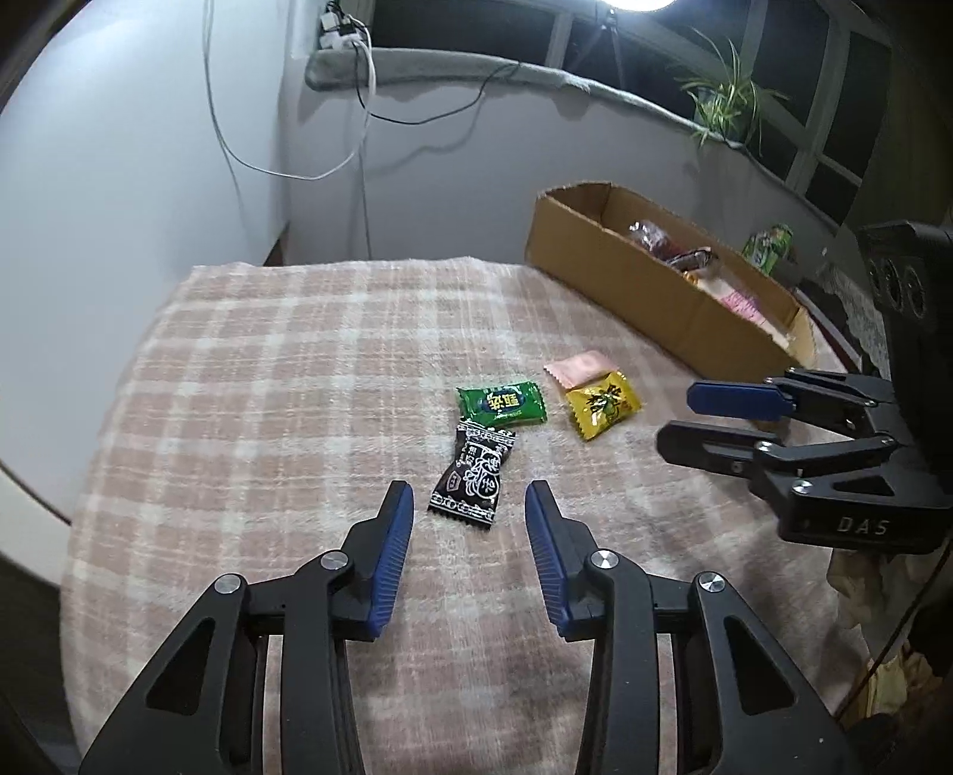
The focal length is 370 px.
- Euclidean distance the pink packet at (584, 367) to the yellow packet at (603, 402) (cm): 2.9
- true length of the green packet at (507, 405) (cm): 4.5
